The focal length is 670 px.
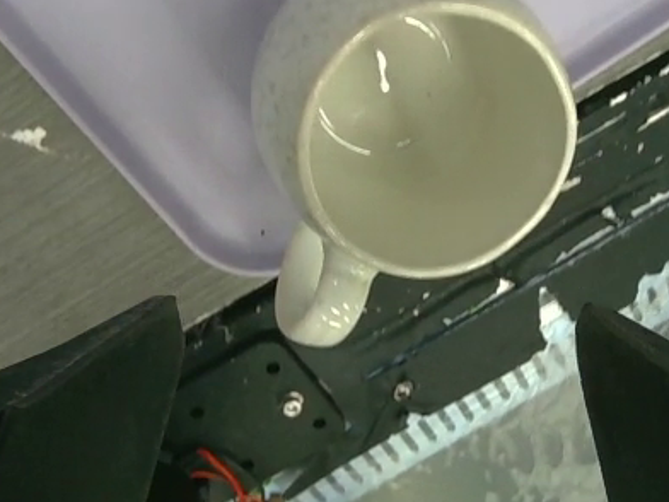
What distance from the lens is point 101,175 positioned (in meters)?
0.259

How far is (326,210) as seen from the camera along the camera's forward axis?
0.605ft

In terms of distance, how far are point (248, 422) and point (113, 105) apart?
0.156 meters

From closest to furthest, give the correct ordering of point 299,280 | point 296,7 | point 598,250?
point 296,7, point 299,280, point 598,250

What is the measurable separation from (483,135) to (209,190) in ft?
0.357

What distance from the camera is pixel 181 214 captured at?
0.267 m

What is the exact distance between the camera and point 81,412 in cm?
10.2

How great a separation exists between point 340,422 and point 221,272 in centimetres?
9.9

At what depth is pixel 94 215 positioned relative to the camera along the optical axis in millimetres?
266

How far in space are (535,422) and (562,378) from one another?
0.030 meters

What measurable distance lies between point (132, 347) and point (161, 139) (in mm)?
147

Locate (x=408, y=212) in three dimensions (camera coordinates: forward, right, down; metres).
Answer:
(0.222, 0.025, -0.013)

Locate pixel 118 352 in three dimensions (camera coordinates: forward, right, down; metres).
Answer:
(0.116, -0.036, 0.017)

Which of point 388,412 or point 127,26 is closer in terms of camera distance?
point 127,26

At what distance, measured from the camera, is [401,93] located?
0.246 m

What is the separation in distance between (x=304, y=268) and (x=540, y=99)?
0.303ft

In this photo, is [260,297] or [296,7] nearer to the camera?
[296,7]

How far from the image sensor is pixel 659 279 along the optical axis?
0.318 m

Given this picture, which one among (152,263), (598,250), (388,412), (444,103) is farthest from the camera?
(388,412)

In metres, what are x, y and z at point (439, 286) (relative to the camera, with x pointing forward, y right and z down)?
(0.302, 0.048, 0.016)

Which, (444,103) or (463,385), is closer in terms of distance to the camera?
(444,103)

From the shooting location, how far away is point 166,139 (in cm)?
25.4

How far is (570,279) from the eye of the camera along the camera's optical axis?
310mm
